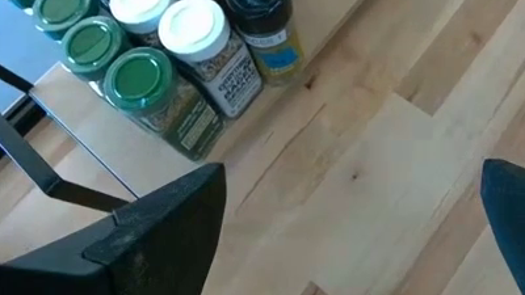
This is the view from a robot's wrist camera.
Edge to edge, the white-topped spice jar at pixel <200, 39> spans 3.9 cm.
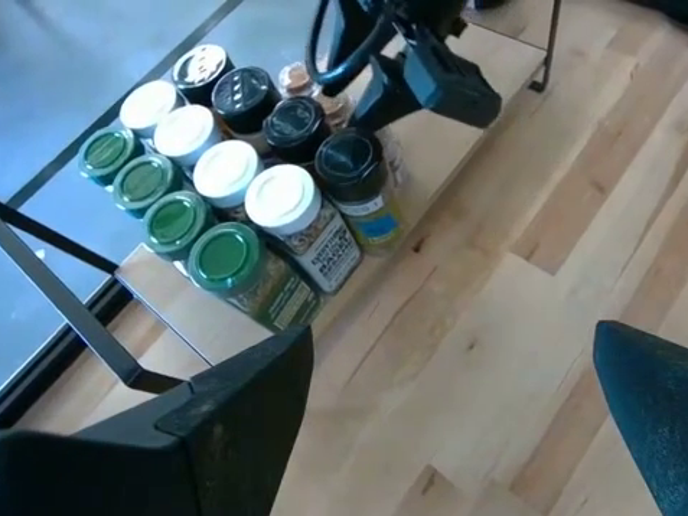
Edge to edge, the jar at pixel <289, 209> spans 3.8 cm.
